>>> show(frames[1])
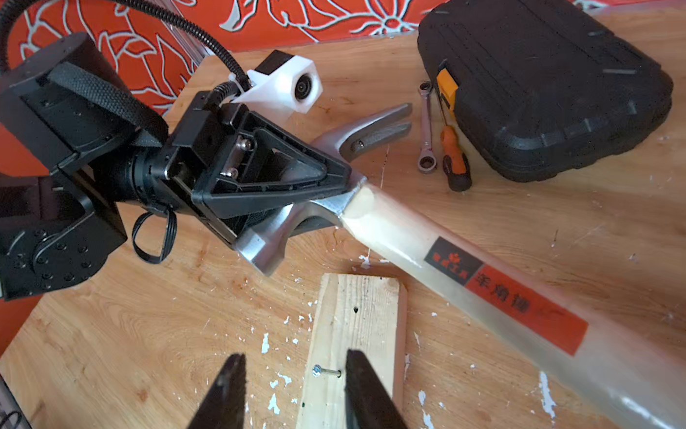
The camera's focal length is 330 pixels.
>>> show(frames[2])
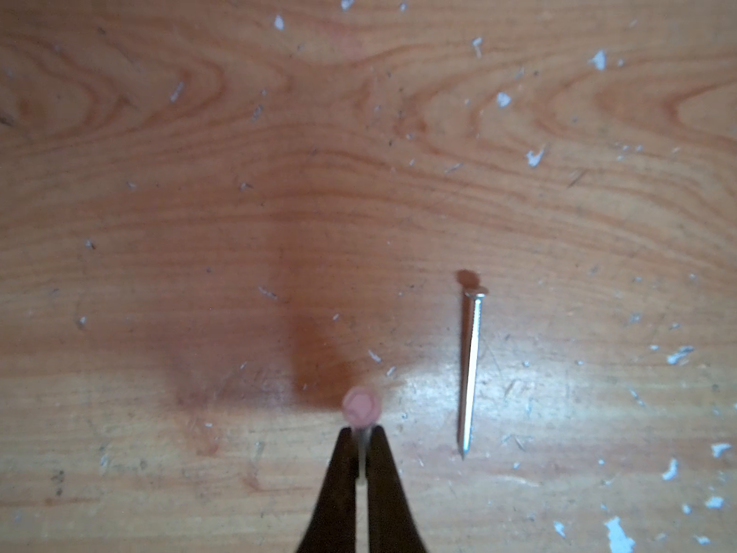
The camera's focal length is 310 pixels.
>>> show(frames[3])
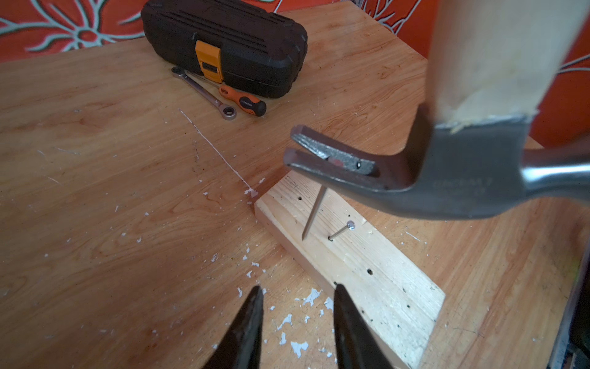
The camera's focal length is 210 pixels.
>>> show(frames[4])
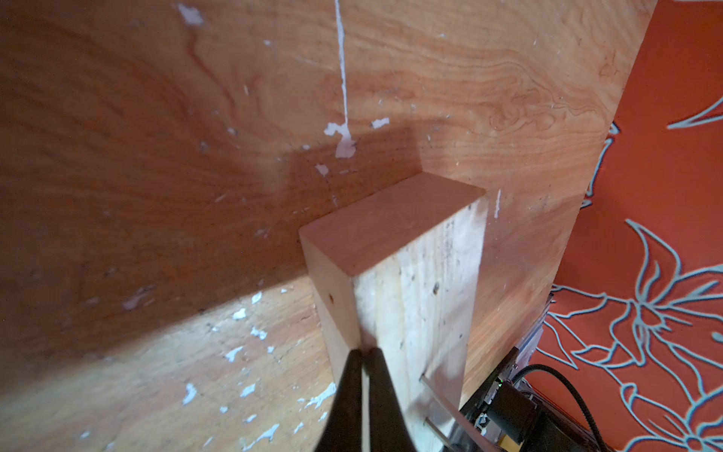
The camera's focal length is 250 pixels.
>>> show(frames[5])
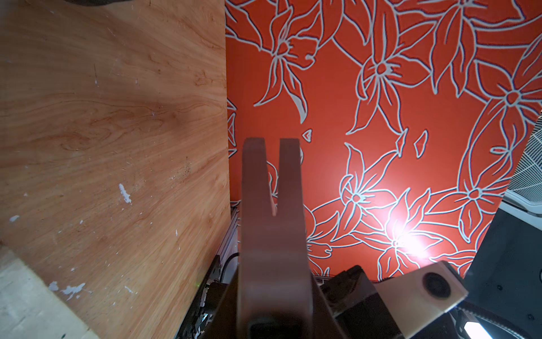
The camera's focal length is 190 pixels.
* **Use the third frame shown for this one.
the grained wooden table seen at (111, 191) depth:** 240mm
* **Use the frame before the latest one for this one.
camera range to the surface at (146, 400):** 86mm
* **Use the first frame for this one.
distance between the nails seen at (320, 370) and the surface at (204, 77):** 655mm
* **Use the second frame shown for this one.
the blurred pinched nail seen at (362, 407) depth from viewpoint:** 104mm
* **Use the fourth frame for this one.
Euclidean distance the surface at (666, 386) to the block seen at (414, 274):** 753mm
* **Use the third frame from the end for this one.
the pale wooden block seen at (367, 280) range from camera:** 201mm
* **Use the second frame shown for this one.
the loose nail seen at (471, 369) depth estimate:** 106mm
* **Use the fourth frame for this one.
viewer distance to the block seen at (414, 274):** 96mm
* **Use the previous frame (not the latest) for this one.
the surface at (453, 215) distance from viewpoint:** 101mm
